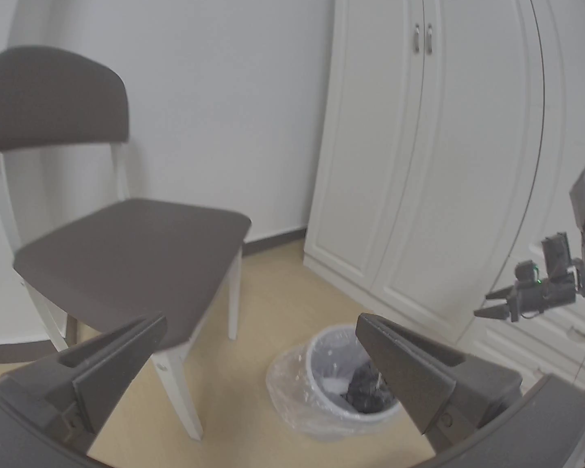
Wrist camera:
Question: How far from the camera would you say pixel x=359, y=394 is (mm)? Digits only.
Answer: 362

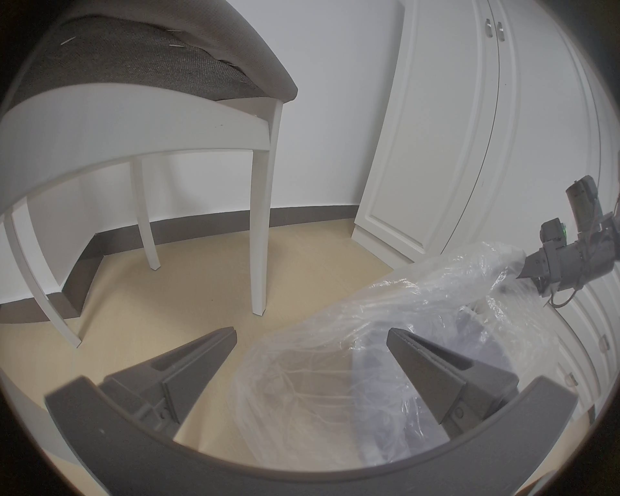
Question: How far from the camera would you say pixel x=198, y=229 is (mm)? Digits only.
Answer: 566

